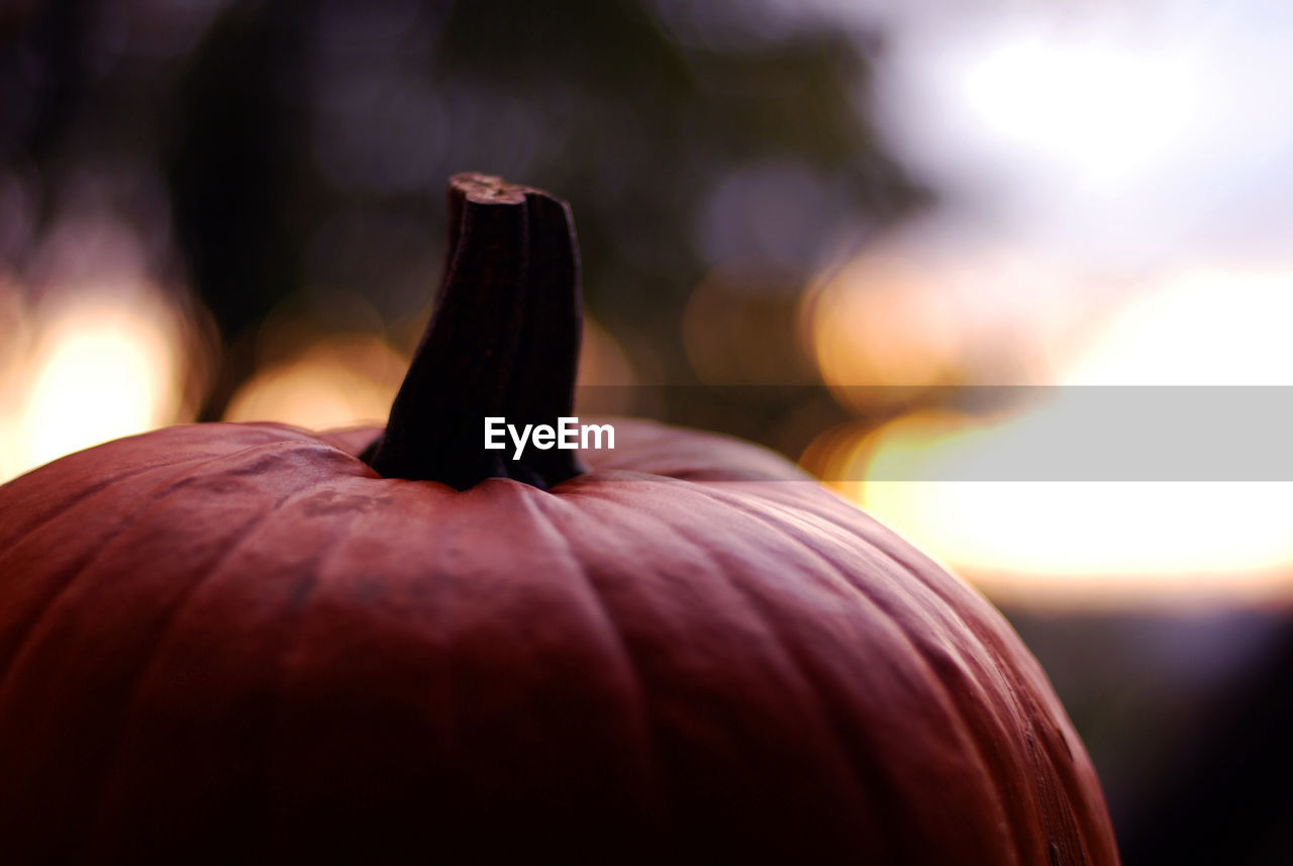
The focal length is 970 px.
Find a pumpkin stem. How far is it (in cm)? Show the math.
Pixel: (493, 344)
Opposite edges: (457, 486), (529, 189)
Size in pixels = sqrt((529 - 457)**2 + (486 - 189)**2) = 306 px
Actual size ~ 6.5 cm
Depth = focal length * actual size / size in pixels = 970 * 6.5 / 306 = 20.6 cm
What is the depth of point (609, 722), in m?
0.146
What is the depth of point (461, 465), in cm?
20.4
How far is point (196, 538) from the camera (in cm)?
16.3
